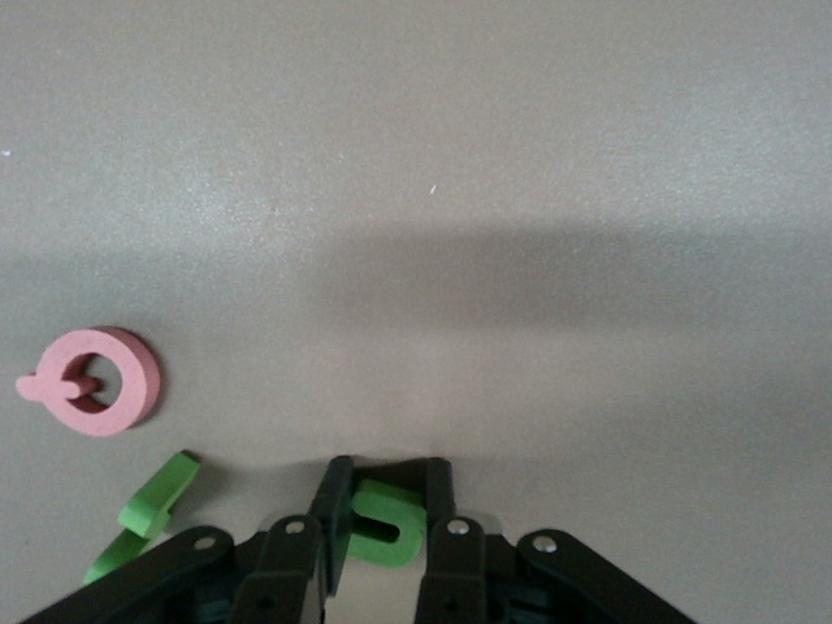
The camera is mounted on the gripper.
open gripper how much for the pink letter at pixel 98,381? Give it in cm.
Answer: Something like 3.4 cm.
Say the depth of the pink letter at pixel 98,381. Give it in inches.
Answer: Its depth is about 6.1 in.
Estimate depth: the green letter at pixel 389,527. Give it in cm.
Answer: The depth is 15.5 cm.
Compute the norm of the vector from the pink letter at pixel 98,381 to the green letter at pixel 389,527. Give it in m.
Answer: Close to 0.101 m.
